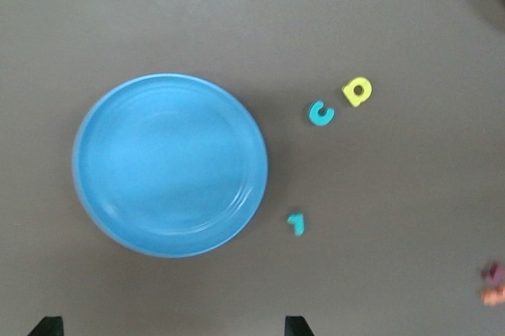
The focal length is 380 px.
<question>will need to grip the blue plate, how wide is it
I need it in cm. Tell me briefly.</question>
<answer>Measured across, the blue plate comes to 19.6 centimeters.</answer>
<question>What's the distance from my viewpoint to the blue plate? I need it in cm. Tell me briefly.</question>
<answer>The camera is separated from the blue plate by 40.0 centimeters.</answer>
